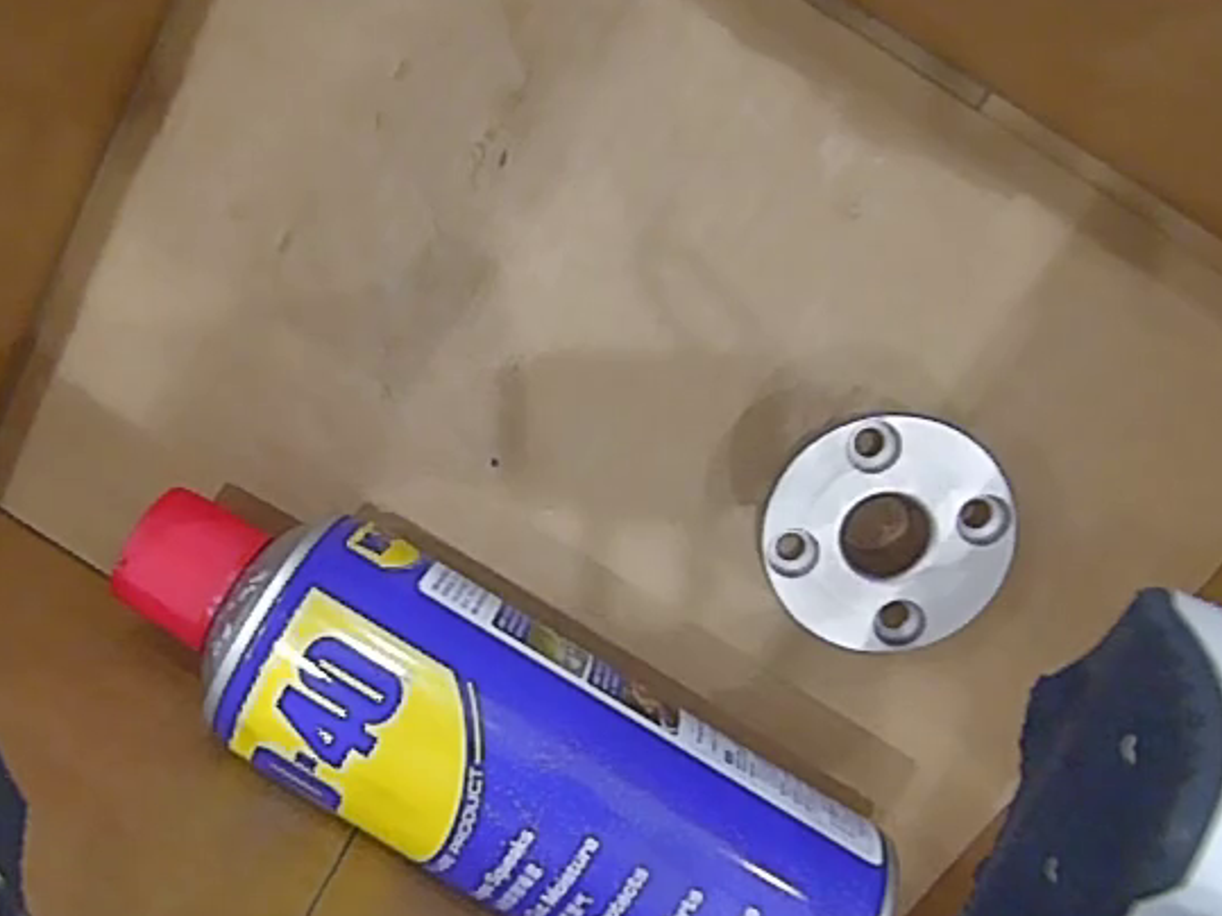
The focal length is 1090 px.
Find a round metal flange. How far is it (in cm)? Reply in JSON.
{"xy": [887, 536], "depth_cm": 24.7}
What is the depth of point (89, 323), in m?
0.284
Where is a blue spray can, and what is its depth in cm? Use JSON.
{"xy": [513, 812], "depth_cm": 23.4}
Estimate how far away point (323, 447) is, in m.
0.285
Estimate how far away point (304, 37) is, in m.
0.257
